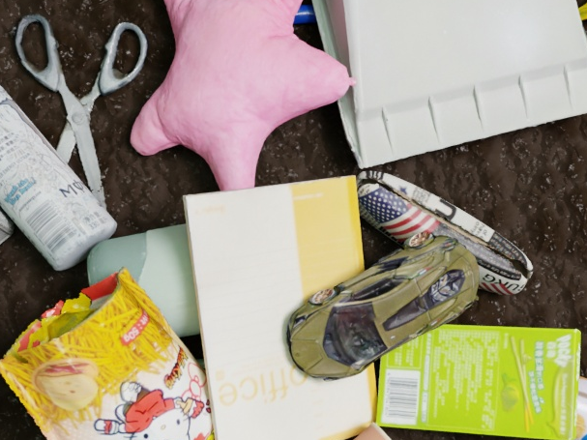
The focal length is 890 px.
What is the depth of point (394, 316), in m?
0.65
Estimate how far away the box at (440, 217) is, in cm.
71.8
